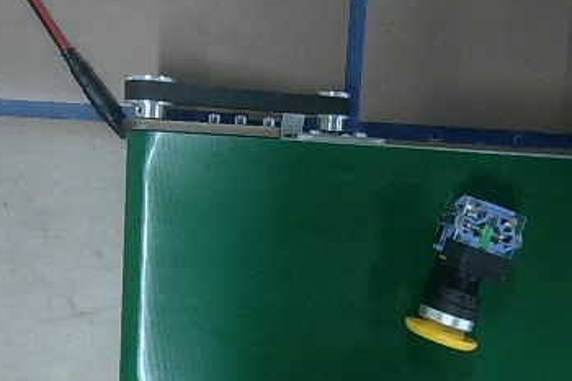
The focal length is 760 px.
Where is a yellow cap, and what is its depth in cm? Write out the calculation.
Pixel: (424, 327)
Endpoints: (406, 322), (475, 346)
Apparent size = √((475 - 406)² + (346 - 322)²) = 73 px
Real size ≈ 3.8 cm
Depth = focal length × real size / apparent size = 760 × 3.8 / 73 = 39.6 cm
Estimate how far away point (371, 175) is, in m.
0.398
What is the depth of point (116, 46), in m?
0.447
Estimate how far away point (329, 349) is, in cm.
41.1
